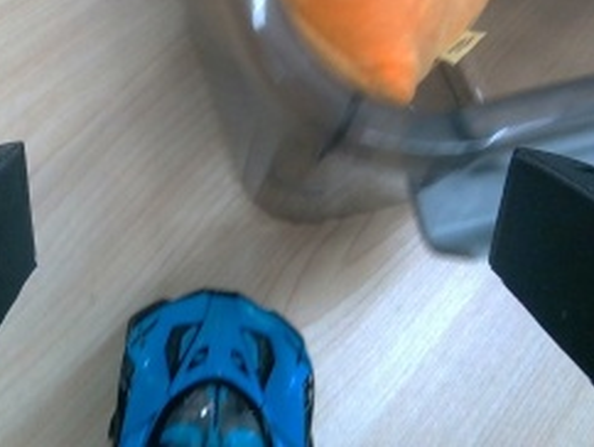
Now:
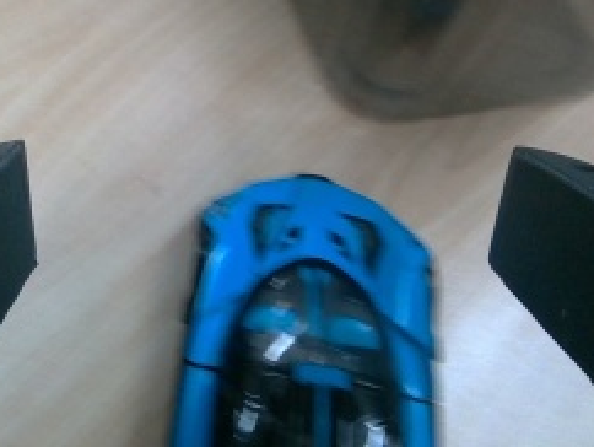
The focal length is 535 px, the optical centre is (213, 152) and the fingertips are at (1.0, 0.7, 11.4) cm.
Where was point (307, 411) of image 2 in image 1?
out of view
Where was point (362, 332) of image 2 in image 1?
[253, 443]
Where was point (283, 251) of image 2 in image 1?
[192, 370]
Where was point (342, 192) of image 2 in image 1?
[245, 305]
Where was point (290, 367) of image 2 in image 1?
out of view
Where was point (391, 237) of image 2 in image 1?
[281, 351]
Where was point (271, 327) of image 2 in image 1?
[180, 442]
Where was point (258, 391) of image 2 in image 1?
out of view
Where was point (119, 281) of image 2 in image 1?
[61, 384]
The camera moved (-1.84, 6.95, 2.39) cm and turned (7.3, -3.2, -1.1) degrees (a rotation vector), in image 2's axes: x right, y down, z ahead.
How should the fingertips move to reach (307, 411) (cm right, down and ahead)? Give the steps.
Same point in image 1: out of view, so can't triangulate
Estimated depth ≈ 12.0 cm
Right of the camera = (x − centre x) × depth ÷ focal length = (307 − 213) × 12.0 ÷ 535 = 2.1 cm
Down from the camera = (y − centre y) × depth ÷ focal length = (411 − 152) × 12.0 ÷ 535 = 5.8 cm
Offset = (right, down, depth) − fingertips = (2.1, 5.8, 12.0) − (1.0, 0.7, 11.4) = (1.1, 5.1, 0.6) cm
Would closing now pinch that exact spot? no
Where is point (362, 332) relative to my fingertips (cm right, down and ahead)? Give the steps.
Same point in image 1: (253, 443)
Lens distortion: small
Without the rotation = (253, 443) rotated by (-7.3, 3.2, 1.1) degrees = (281, 542)
Parallax in y = 542 − 332 = 210 px
Pixels from centre = 542 − 152 = 390 px
Depth = (focal length × move down − pixels from centre × move ahead) ÷ parallax = (535 × 6.95 − 390 × 2.39) ÷ 210 = (3718.25 − 932.1) ÷ 210 = 2786.15 ÷ 210 = 13.3 cm
Right of the camera = (x − centre x) × depth ÷ focal length = (362 − 213) × 13.3 ÷ 535 = 3.7 cm
Down from the camera = (y − centre y) × depth ÷ focal length = (332 − 152) × 13.3 ÷ 535 = 4.5 cm
Offset = (right, down, depth) − fingertips = (3.7, 4.5, 13.3) − (1.0, 0.7, 11.4) = (2.7, 3.8, 1.9) cm
Would closing now pinch that exact spot? no
